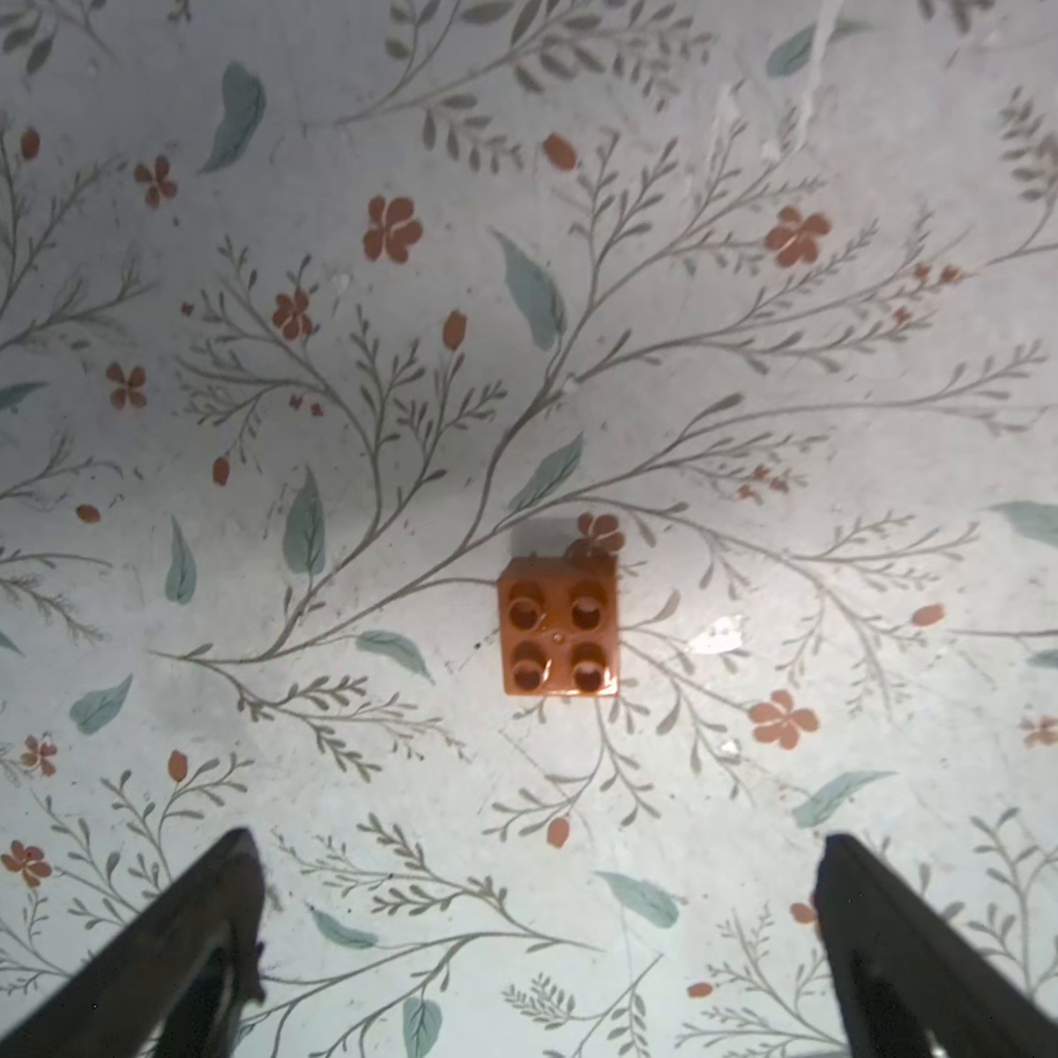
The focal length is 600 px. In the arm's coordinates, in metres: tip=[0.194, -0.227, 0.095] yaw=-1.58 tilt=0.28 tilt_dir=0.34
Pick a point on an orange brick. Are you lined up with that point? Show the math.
Orange brick: at (561, 629)
Where the gripper would land: (581, 687)
Error right in the image ~ -0.006 m
Error up in the image ~ 0.015 m
Image right, in the arm's axes = (cos(yaw), sin(yaw)) = (cos(-1.58), sin(-1.58)) = (-0.009, -1.000)
Image up, in the arm's axes = (-sin(yaw), cos(yaw)) = (1.000, -0.009)
Move = error right * image right + error up * image up = -0.006 * (-0.009, -1.000) + 0.015 * (1.000, -0.009) = (0.015, 0.006) m
Goal = tip + move = (0.194, -0.227) + (0.015, 0.006) = (0.209, -0.221) m
Distance to move = sqrt(0.015**2 + 0.006**2) = 0.016 m
Lined up (within 0.02 m)? 0.016 < 0.02, so yes
